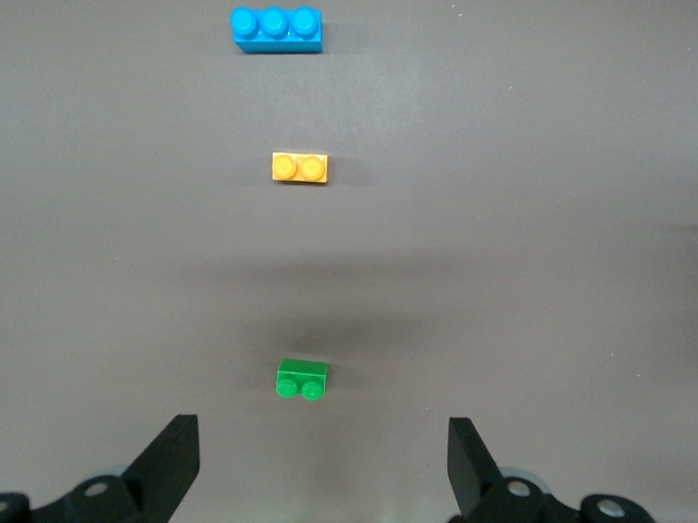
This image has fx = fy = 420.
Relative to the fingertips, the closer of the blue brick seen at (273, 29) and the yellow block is the yellow block.
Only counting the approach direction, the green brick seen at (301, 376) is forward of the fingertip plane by thirty-seven centimetres.
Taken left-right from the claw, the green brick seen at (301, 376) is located six centimetres left.
